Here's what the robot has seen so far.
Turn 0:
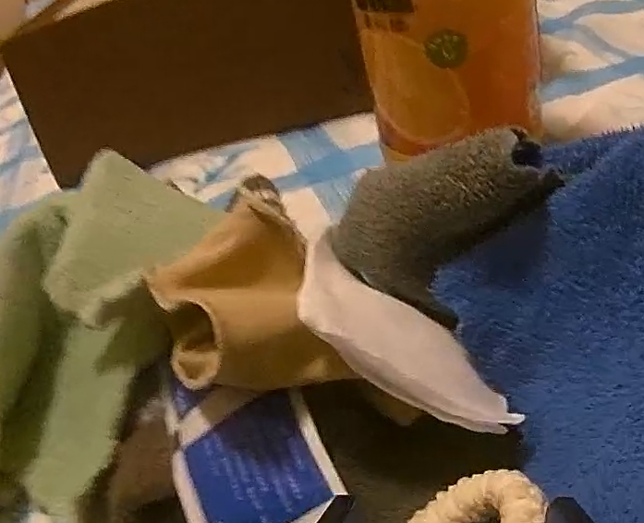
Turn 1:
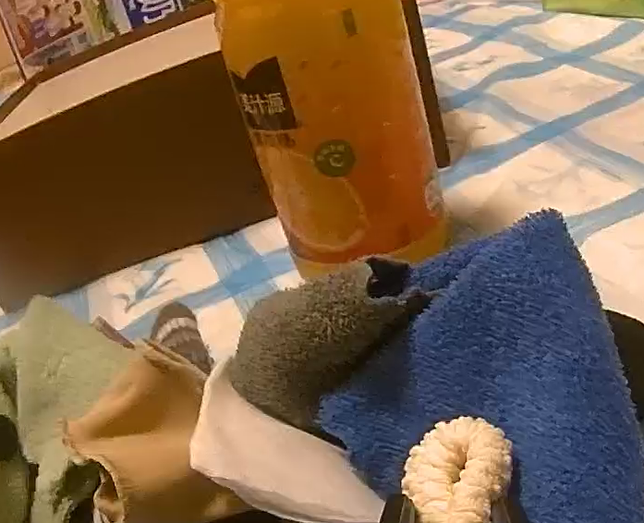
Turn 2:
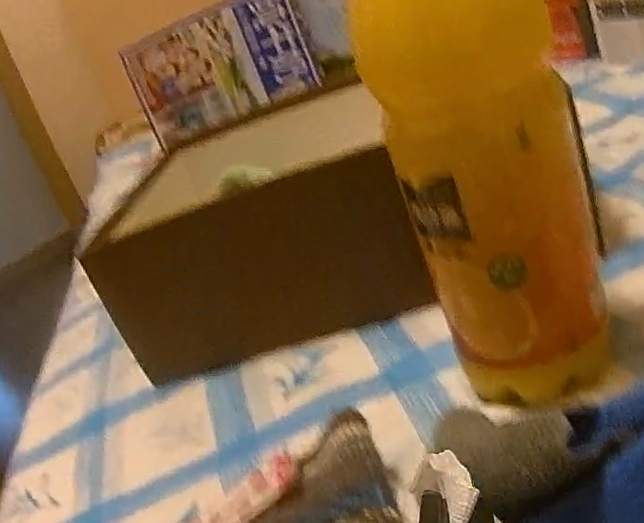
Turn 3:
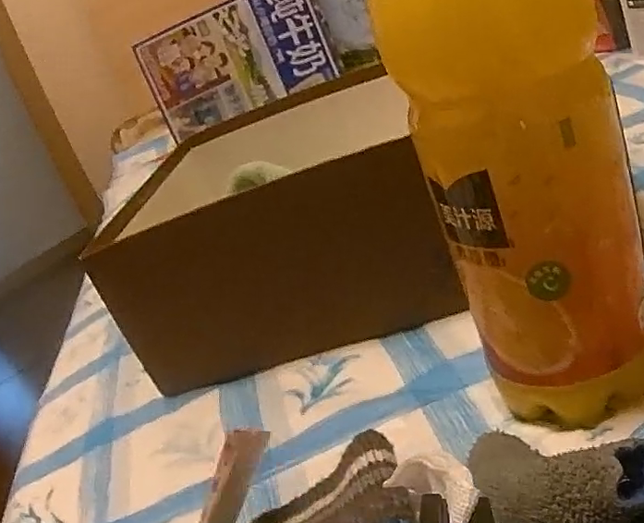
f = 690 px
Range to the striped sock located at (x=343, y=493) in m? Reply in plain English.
The camera is separated from the striped sock located at (x=343, y=493) by 0.273 meters.

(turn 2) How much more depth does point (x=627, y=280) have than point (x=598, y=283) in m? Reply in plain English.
The depth of point (x=627, y=280) exceeds that of point (x=598, y=283) by 0.065 meters.

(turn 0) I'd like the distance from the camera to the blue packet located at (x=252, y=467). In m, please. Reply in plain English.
Measured from the camera, the blue packet located at (x=252, y=467) is 0.190 meters away.

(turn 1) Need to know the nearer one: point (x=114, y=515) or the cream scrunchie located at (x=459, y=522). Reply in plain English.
Comparing point (x=114, y=515) with the cream scrunchie located at (x=459, y=522), the nearer to the camera is the cream scrunchie located at (x=459, y=522).

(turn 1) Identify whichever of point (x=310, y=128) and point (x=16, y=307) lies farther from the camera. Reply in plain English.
From the camera's viewpoint, the farther of point (x=310, y=128) and point (x=16, y=307) is point (x=16, y=307).

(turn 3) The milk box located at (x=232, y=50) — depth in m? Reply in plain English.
Looking through the camera, the milk box located at (x=232, y=50) is about 1.029 meters away.

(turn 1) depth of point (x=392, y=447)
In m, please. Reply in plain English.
As far as I can tell, point (x=392, y=447) is 0.205 meters from the camera.

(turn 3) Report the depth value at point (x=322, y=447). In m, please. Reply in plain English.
Point (x=322, y=447) sits 0.361 meters from the camera.

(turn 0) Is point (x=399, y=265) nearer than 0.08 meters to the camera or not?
nope

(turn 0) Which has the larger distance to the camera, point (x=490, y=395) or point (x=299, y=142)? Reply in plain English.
Seen from the camera, of point (x=490, y=395) and point (x=299, y=142) the further one is point (x=299, y=142).

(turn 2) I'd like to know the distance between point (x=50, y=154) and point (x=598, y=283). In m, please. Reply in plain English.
The direct distance between point (x=50, y=154) and point (x=598, y=283) works out to 1.836 meters.

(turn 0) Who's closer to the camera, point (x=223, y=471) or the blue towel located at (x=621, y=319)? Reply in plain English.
From the camera's viewpoint, the closer of point (x=223, y=471) and the blue towel located at (x=621, y=319) is the blue towel located at (x=621, y=319).

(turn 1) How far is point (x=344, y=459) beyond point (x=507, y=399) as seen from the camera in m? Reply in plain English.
The extra depth of point (x=344, y=459) over point (x=507, y=399) is 0.040 meters.

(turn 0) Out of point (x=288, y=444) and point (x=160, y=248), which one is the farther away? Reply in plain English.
Comparing point (x=288, y=444) with point (x=160, y=248), the object at greater depth is point (x=160, y=248).

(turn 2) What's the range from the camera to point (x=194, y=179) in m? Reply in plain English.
From the lens, point (x=194, y=179) is about 0.683 meters away.

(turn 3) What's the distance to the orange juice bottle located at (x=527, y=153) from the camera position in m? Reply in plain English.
Measured from the camera, the orange juice bottle located at (x=527, y=153) is 0.246 meters away.

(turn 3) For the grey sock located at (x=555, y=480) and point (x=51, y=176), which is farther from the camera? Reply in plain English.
Looking at the grey sock located at (x=555, y=480) and point (x=51, y=176), the one further back is point (x=51, y=176).

